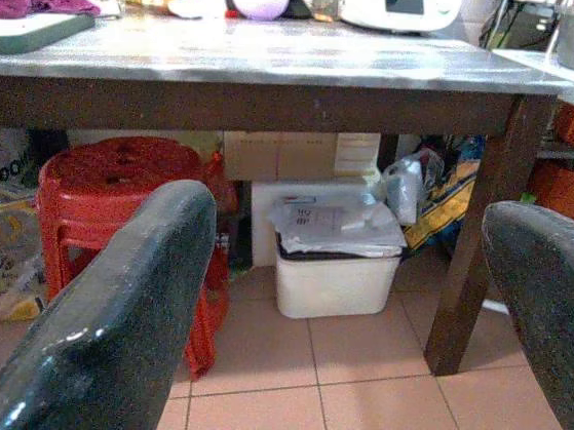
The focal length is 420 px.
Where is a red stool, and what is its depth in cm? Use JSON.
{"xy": [93, 184], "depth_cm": 74.3}
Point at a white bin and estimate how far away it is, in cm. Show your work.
Position in the image: (329, 286)
Endpoints: (277, 283), (388, 289)
Span in pixels = sqrt((388 - 277)**2 + (289 - 283)**2) = 111 px
True span ~ 28.2 cm
Distance = focal length * true span / span in pixels = 420 * 28.2 / 111 = 106.7 cm
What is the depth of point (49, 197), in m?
0.726
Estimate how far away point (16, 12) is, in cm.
58.5
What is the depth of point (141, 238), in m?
0.071
